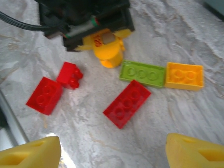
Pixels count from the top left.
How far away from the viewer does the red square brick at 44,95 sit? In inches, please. approximately 8.7 in
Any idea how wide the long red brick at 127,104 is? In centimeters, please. approximately 3.2 cm
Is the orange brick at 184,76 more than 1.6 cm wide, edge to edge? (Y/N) Y
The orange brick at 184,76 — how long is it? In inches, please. approximately 2.0 in
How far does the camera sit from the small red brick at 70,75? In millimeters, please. approximately 218 mm
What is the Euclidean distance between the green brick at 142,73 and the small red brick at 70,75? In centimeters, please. approximately 10.5 cm
